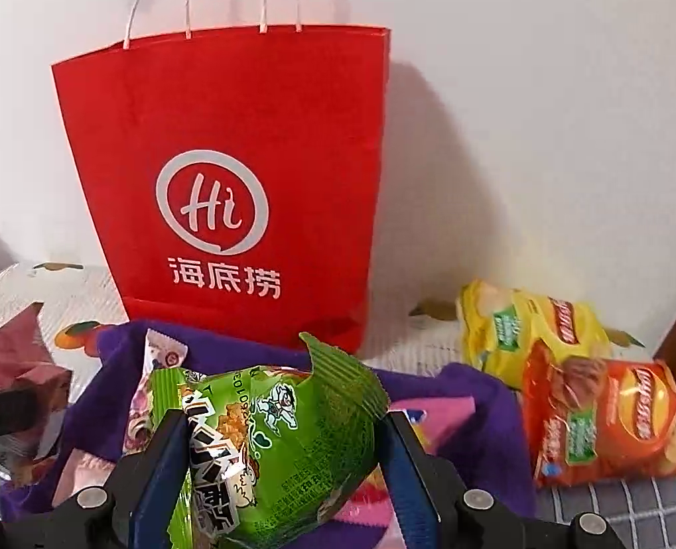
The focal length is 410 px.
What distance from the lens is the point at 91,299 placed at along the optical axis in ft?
1.354

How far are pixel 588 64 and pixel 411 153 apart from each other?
0.203m

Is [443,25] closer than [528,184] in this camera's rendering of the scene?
Yes

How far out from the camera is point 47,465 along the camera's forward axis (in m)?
0.135

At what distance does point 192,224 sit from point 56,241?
31.0cm

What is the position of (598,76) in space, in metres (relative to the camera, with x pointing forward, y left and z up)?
(0.294, -0.249, 0.190)

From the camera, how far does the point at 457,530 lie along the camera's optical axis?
67 millimetres

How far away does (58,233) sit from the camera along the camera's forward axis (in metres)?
0.440

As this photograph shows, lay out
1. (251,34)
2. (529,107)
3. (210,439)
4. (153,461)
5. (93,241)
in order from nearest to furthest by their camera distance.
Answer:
1. (153,461)
2. (210,439)
3. (251,34)
4. (529,107)
5. (93,241)

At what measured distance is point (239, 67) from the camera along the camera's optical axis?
21.2 centimetres

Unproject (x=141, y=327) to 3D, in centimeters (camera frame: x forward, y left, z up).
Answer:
(32.9, 17.3, -4.5)

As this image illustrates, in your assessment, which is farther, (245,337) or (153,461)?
(245,337)

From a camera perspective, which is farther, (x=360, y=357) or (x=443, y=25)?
(x=360, y=357)

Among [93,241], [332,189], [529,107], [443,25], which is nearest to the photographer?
[332,189]

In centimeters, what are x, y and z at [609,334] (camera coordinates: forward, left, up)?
(43.3, -35.1, -6.5)

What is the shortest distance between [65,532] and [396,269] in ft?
1.335

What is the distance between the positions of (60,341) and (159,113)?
10.98 inches

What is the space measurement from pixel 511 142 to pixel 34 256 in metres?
0.611

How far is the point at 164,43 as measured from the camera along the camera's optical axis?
203 millimetres

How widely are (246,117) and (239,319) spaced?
0.173 metres

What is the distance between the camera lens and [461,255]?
1.385 feet

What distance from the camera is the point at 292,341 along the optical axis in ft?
1.124

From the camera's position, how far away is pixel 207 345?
0.329 metres
